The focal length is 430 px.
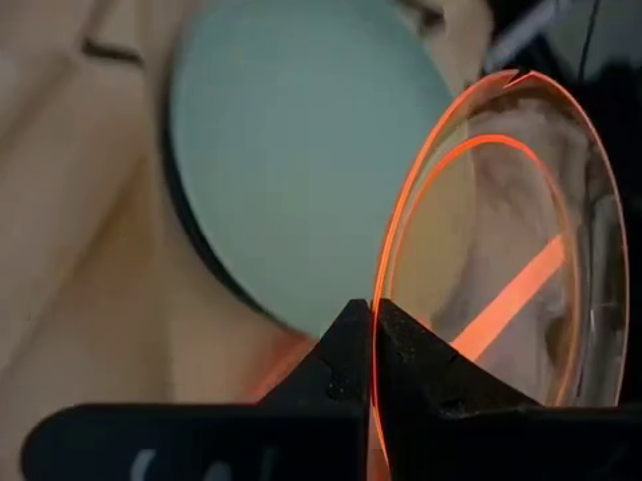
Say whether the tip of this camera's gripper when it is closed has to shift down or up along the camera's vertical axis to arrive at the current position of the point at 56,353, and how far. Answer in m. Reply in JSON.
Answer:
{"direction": "down", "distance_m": 0.061}

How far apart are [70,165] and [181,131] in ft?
0.625

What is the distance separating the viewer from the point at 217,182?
0.193 meters

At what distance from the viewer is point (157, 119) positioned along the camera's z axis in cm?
19.6

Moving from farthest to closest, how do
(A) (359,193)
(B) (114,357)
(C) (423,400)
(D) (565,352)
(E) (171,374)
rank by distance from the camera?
(B) (114,357)
(A) (359,193)
(E) (171,374)
(D) (565,352)
(C) (423,400)

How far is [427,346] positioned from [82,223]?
31.9 cm

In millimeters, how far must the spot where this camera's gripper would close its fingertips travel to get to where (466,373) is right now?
44

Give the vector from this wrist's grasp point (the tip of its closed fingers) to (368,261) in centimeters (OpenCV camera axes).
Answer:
(1.4, -0.9, 13.4)

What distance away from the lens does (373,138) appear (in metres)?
0.265

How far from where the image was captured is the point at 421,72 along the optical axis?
282 millimetres

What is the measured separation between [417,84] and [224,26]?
0.444ft

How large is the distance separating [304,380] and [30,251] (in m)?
0.314

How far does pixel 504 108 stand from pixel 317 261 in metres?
0.113

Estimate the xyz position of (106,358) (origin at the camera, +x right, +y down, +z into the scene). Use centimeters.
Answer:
(-16.3, 9.0, 33.1)

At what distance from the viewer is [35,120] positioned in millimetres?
311

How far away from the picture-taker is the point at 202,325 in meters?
0.228

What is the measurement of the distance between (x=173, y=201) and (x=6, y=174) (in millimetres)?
187

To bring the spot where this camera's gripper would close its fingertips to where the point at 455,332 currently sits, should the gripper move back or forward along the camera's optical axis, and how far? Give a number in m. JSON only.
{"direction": "forward", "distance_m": 0.043}

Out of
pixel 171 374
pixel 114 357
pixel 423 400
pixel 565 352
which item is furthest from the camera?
pixel 114 357

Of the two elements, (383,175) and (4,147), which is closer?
(383,175)

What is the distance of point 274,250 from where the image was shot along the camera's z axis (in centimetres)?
20.8

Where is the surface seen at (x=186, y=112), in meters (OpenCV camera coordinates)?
(-0.056, -0.054, 0.184)

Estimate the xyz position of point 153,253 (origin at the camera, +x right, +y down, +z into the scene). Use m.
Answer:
(-0.137, 0.010, 0.357)

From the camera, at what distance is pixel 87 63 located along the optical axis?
33.3 centimetres

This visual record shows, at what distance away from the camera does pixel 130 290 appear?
13.57 inches

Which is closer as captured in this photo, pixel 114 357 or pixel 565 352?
pixel 565 352

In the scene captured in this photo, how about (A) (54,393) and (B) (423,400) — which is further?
(A) (54,393)
